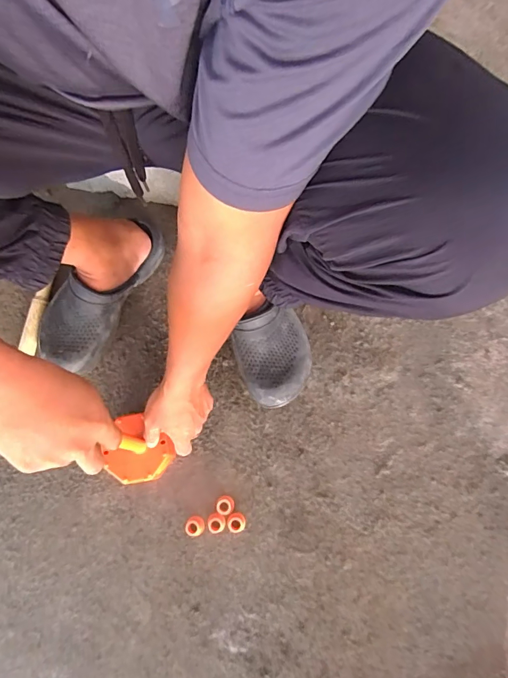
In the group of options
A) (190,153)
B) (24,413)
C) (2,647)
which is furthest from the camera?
(2,647)

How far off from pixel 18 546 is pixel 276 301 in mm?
534

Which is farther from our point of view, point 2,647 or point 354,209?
point 2,647

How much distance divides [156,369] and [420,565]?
508mm

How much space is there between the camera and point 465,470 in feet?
2.108

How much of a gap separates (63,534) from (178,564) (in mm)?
180

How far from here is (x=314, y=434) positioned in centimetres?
65.3

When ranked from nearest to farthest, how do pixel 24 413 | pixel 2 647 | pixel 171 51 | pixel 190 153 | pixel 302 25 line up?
1. pixel 302 25
2. pixel 171 51
3. pixel 190 153
4. pixel 24 413
5. pixel 2 647

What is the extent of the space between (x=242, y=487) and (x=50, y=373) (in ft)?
1.290

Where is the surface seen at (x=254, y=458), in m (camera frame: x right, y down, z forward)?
(0.000, 0.189, 0.644)

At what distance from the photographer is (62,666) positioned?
1.879ft

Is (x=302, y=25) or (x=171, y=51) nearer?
(x=302, y=25)

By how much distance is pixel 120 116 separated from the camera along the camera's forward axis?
41.1 centimetres

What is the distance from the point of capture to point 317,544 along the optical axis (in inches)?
24.12

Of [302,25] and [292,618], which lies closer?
[302,25]

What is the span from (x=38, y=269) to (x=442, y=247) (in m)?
0.482

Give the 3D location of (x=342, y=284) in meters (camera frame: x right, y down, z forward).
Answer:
(0.065, -0.040, 0.301)

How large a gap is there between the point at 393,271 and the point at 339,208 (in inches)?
2.05

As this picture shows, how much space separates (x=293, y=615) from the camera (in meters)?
0.589

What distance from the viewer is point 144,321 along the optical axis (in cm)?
70.5

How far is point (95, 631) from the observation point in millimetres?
582

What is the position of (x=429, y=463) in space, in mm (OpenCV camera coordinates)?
(277, 196, 644)

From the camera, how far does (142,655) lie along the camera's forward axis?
57.9 centimetres
